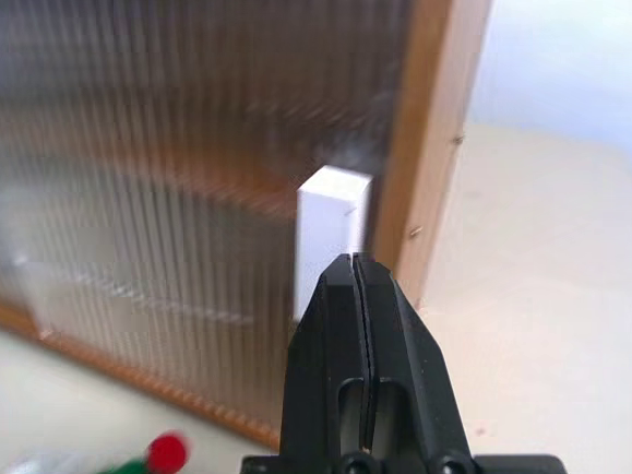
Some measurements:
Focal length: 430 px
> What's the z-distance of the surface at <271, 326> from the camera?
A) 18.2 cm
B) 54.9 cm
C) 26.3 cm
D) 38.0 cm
A)
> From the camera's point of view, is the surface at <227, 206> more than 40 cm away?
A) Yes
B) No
B)
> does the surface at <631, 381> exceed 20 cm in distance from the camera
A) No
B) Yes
B)
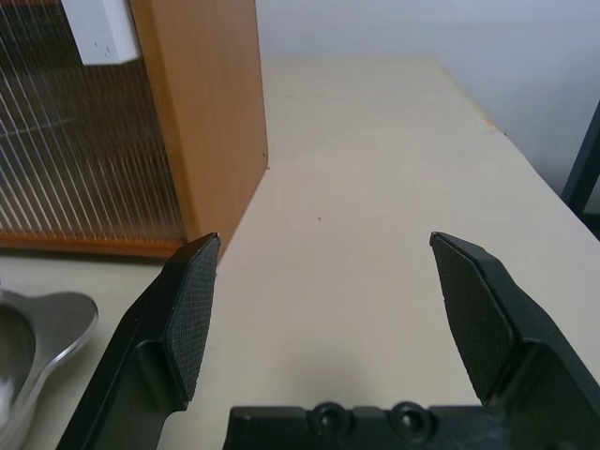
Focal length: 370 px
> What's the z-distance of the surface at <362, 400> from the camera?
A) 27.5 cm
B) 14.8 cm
B)
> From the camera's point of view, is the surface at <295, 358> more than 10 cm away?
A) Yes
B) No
A)
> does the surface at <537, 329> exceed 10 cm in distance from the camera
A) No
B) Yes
A)
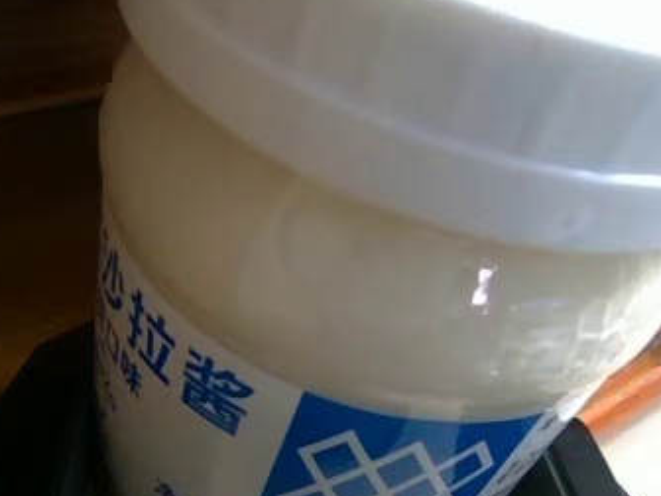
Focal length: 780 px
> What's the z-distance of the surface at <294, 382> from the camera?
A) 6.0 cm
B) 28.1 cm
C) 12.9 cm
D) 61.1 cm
A)
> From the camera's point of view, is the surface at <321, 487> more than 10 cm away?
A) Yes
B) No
B)
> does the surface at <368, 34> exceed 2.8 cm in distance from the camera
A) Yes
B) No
A)
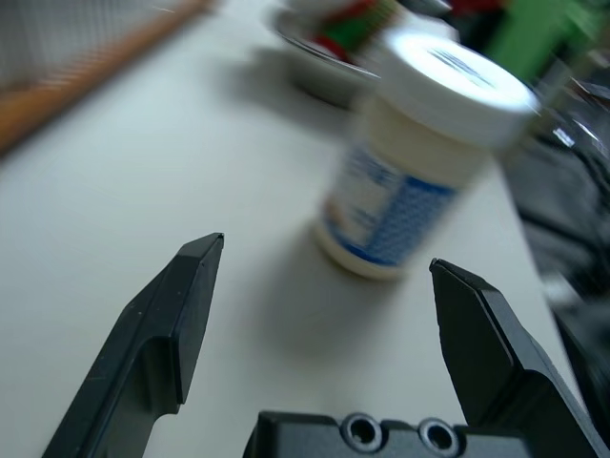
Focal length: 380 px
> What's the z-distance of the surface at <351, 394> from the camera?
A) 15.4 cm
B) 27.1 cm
A)
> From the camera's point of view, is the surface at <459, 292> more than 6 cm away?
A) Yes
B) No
A)
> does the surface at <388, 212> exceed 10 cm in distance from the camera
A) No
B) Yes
B)
